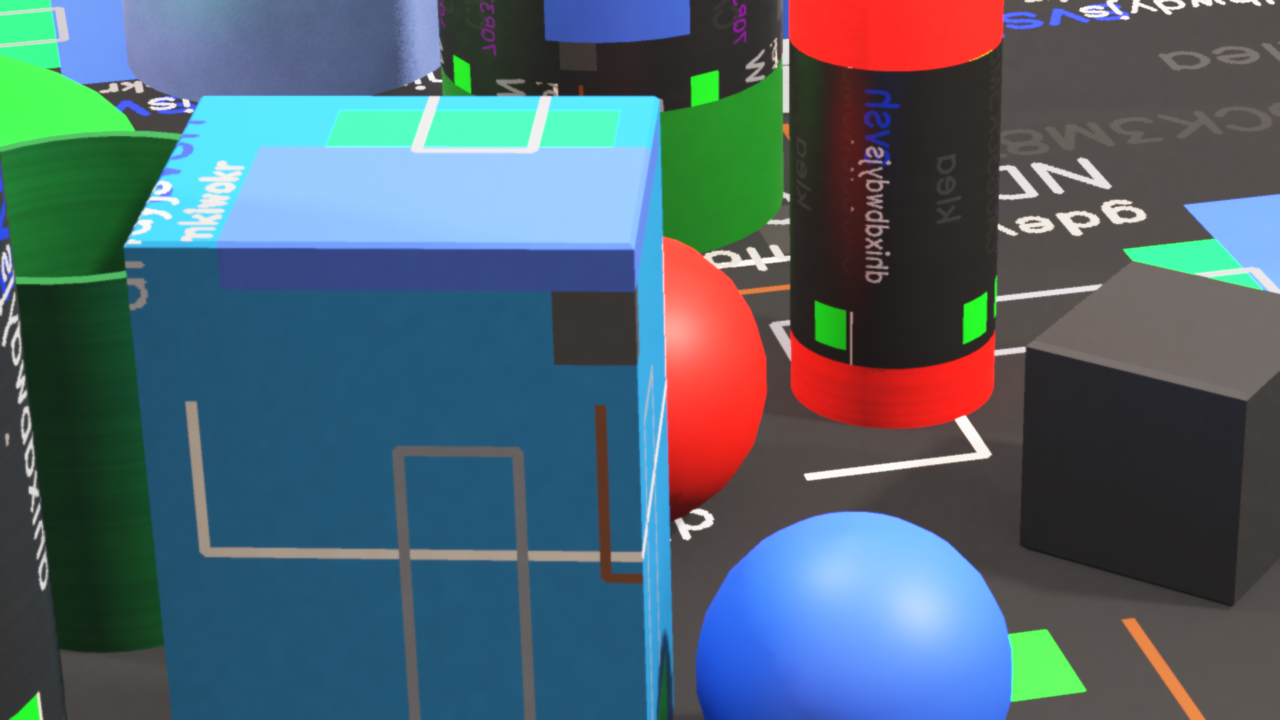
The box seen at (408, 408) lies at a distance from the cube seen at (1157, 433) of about 186 mm.
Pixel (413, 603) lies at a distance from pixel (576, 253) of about 71 mm.
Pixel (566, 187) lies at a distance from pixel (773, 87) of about 298 mm.
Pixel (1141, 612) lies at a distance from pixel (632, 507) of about 162 mm.
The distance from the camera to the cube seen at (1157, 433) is 649 mm.
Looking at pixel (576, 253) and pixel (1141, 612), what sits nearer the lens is pixel (576, 253).
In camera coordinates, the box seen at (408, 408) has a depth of 527 mm.
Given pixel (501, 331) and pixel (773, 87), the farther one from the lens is pixel (773, 87).
